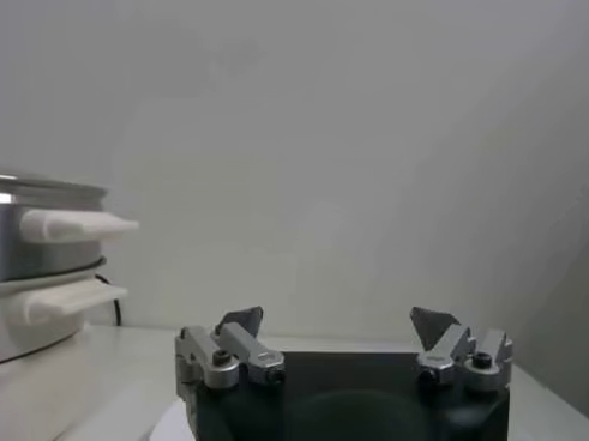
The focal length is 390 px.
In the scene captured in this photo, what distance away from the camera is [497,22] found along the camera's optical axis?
0.627 metres

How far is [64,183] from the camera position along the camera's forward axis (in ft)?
1.088

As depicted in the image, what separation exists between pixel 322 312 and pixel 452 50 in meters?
0.489

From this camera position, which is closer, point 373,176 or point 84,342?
point 84,342

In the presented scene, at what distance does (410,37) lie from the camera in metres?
0.638

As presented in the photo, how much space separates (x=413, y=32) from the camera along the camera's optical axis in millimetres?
638

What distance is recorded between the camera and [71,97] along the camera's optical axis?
0.684m

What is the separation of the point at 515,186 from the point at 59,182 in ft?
2.119

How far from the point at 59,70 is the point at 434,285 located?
73.2 centimetres

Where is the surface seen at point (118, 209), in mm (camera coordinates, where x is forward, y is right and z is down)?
(683, -297, -19)

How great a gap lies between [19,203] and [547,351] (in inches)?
30.20

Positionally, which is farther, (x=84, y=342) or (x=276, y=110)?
(x=276, y=110)

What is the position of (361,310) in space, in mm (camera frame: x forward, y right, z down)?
(664, 115, 155)

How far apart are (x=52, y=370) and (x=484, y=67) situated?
706mm

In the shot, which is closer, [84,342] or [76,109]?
[84,342]

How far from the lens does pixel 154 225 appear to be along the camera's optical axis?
68.0 cm

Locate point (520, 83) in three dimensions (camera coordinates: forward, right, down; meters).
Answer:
(0.631, 0.377, -0.230)

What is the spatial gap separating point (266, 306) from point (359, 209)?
227 millimetres

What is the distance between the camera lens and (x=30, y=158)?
2.270 ft

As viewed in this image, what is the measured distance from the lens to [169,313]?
26.89 inches

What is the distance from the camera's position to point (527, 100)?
2.073ft
